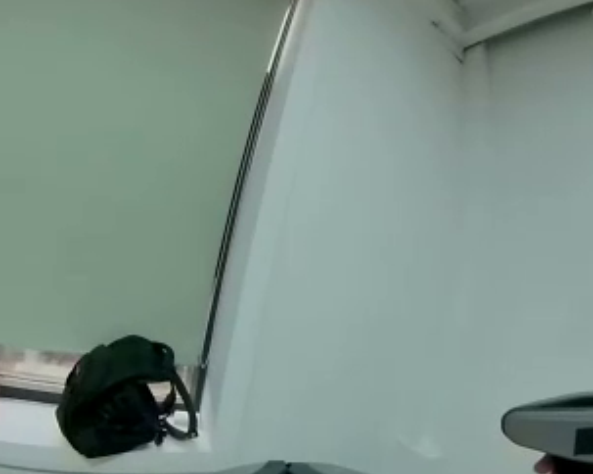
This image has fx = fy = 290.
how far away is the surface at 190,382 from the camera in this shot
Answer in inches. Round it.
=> Estimated at 41 inches.
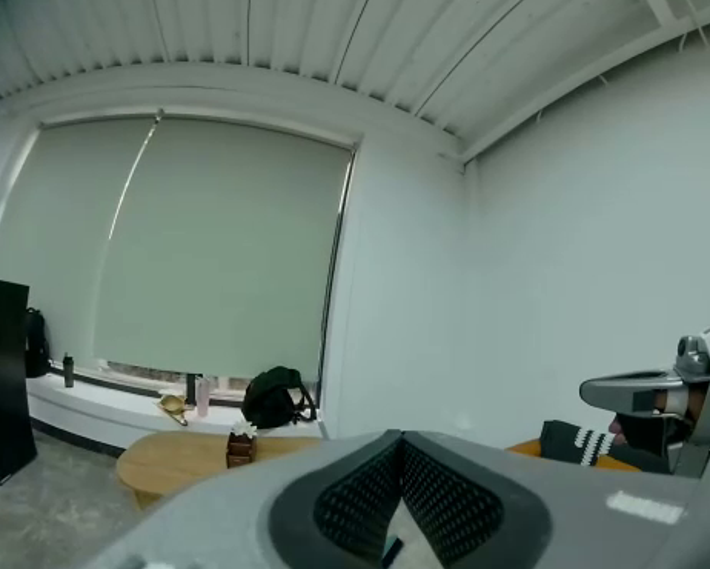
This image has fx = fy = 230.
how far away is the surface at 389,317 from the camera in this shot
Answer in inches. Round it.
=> Estimated at 62 inches.
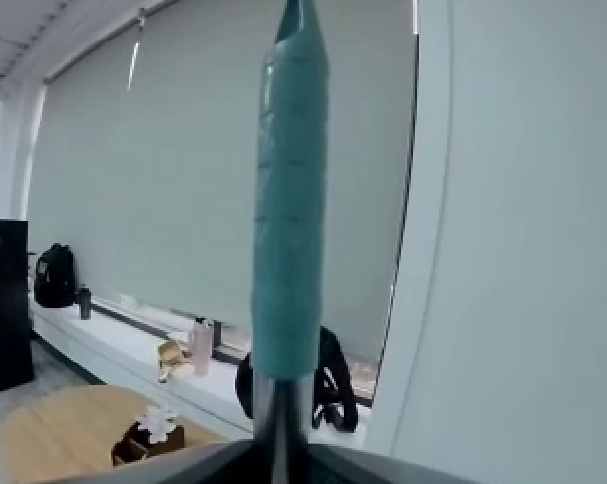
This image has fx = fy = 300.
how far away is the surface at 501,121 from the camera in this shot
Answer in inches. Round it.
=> Estimated at 29 inches.
